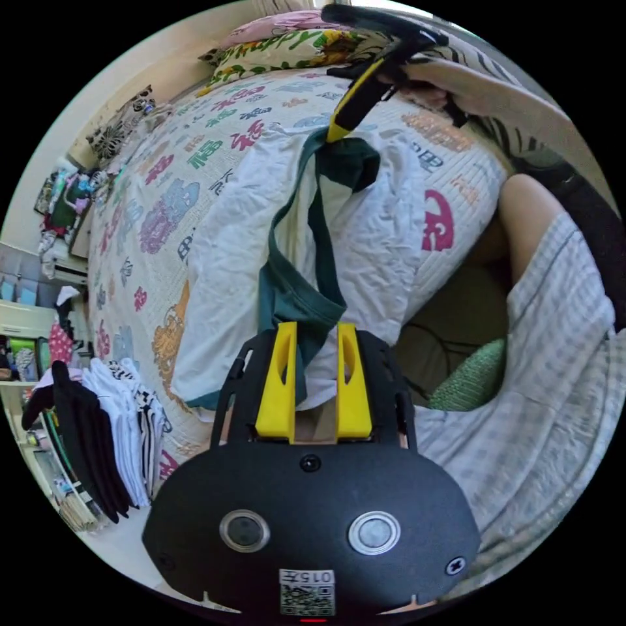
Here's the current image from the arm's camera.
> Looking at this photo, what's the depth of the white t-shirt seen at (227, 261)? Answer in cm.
21.4
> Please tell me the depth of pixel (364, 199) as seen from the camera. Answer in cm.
21.1
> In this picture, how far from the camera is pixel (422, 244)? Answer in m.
0.208
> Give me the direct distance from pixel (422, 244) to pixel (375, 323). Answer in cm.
12.4
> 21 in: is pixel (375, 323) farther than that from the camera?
No
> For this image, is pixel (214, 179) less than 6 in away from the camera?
No
